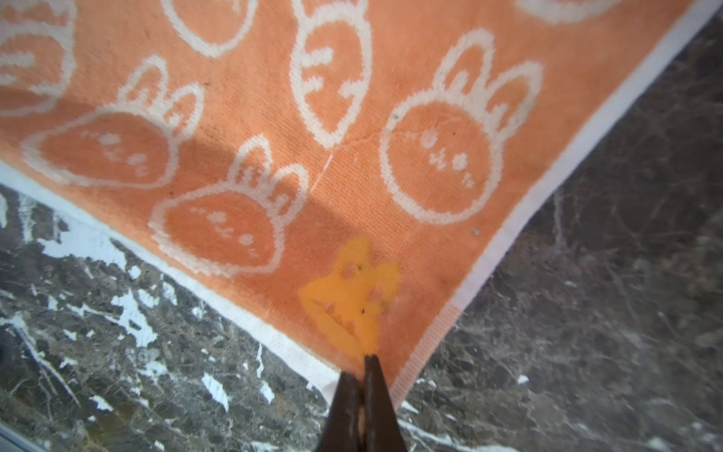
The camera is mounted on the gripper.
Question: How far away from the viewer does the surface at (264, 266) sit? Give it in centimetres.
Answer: 10.8 cm

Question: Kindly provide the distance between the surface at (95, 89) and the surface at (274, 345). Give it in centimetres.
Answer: 15.2 cm

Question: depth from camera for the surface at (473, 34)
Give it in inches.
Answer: 3.7 in

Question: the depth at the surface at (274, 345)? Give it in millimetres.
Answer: 150 mm

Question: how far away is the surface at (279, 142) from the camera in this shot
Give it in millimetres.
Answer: 113 mm

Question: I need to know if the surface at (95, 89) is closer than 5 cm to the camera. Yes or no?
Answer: no

